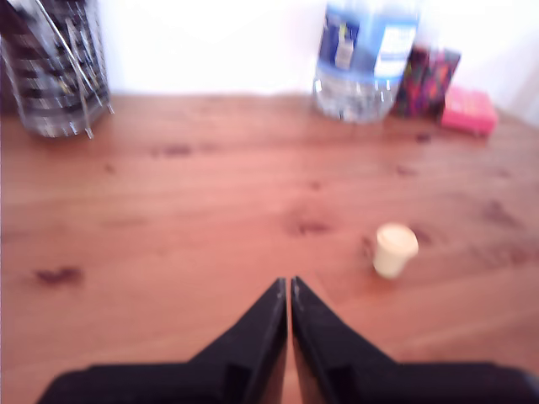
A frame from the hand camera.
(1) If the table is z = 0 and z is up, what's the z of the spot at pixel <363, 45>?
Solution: around 13.1 cm
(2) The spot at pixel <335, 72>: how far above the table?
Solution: around 7.9 cm
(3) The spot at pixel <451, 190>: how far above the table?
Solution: around 0.0 cm
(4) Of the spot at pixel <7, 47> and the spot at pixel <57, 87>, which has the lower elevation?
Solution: the spot at pixel <57, 87>
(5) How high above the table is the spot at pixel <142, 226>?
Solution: around 0.0 cm
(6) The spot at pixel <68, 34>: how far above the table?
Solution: around 13.0 cm
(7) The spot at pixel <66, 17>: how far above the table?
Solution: around 14.9 cm
